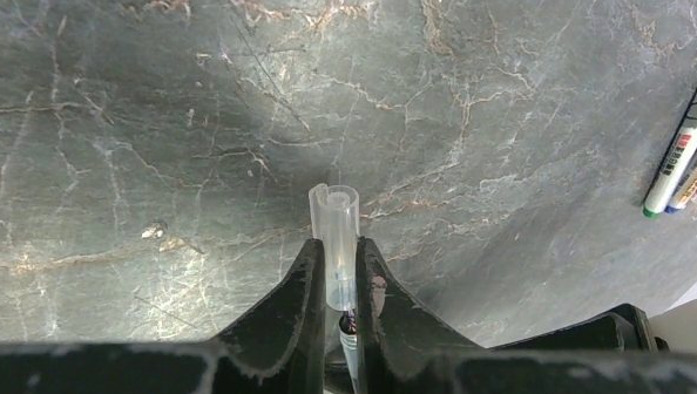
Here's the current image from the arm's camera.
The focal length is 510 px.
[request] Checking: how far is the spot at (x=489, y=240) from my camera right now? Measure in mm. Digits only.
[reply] 224
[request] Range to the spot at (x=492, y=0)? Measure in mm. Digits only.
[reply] 132
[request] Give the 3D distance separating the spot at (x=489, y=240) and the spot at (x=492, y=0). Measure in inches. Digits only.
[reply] 4.7
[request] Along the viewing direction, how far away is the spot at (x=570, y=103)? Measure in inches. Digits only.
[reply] 7.3
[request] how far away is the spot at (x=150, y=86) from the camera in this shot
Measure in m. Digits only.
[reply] 0.100
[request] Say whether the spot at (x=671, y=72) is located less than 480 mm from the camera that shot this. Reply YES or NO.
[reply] YES.
